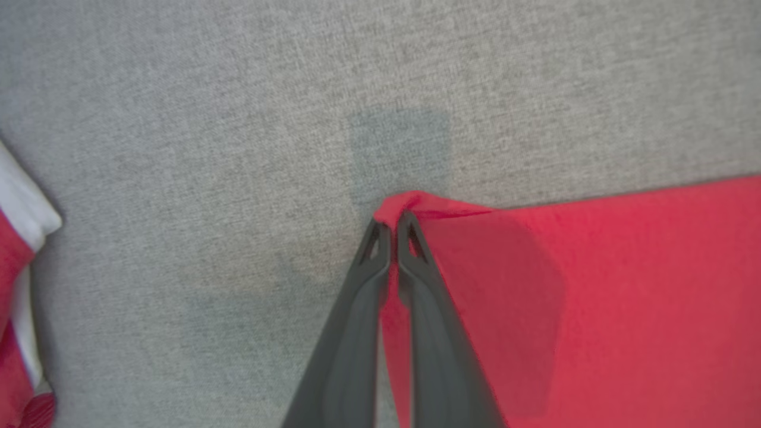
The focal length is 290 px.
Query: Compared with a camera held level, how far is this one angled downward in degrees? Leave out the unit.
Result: 78
